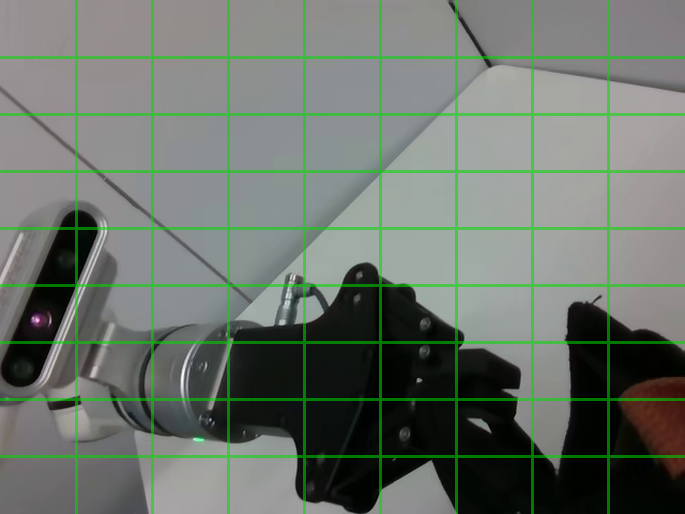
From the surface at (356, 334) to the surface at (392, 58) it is 0.571 metres.
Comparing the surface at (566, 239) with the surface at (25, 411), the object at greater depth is the surface at (25, 411).
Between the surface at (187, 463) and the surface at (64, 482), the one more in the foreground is the surface at (187, 463).
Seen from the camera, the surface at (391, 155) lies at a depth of 0.789 metres.
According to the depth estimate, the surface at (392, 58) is 0.745 metres from the camera.
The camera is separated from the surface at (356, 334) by 0.238 metres.
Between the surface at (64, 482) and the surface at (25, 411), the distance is 0.116 metres.
